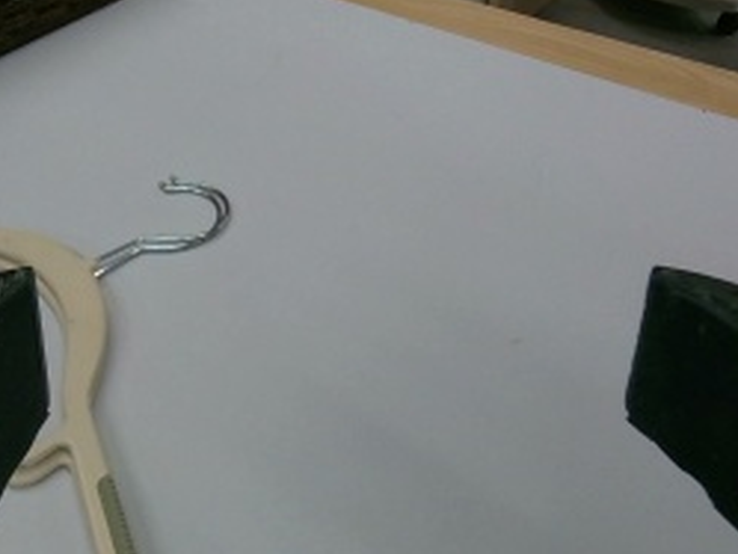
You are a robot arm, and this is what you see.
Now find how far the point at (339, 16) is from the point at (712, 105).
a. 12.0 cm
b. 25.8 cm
b
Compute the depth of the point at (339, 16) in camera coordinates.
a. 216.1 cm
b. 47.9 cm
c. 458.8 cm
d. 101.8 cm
b
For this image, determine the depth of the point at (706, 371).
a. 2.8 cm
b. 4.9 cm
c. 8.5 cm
c
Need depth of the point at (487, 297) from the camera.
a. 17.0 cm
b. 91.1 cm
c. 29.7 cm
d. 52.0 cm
c
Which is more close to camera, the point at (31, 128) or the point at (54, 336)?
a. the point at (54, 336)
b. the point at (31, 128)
a
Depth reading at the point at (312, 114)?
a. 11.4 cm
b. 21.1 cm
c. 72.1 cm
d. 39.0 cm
d
